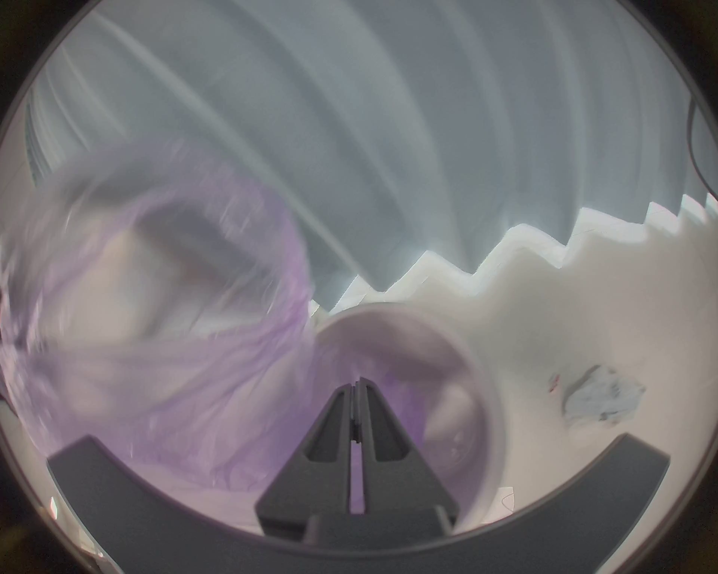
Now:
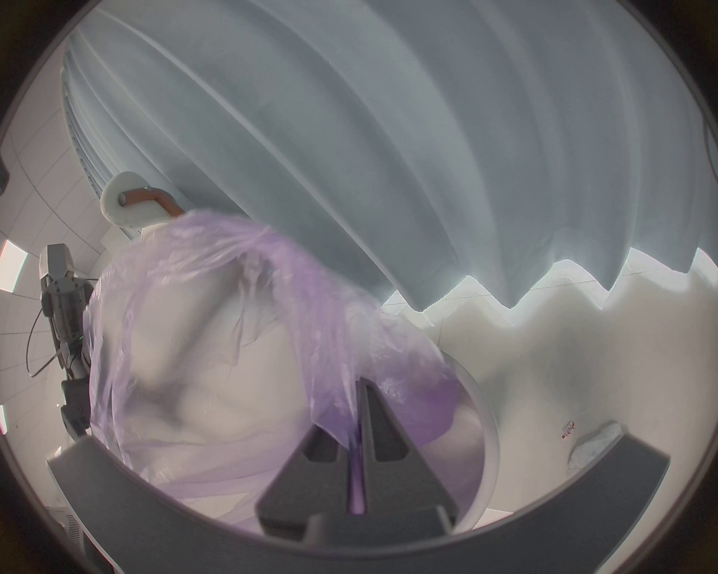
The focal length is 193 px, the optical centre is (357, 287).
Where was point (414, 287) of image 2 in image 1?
[373, 267]
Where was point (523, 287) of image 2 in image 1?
[481, 254]
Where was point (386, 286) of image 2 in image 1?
[344, 272]
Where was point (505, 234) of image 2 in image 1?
[458, 197]
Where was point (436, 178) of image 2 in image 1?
[387, 149]
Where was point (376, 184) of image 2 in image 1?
[327, 159]
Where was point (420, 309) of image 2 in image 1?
[382, 290]
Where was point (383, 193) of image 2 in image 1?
[335, 168]
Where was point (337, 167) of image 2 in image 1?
[287, 143]
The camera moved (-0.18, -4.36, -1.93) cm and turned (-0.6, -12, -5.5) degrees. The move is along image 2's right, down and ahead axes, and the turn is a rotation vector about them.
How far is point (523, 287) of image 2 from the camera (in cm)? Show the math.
In image 1: (481, 254)
Lens distortion: too large to triangulate
Estimated depth ≈ 30.9 cm
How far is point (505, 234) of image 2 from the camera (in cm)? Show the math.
In image 1: (458, 197)
Lens distortion: too large to triangulate
Estimated depth ≈ 23.8 cm
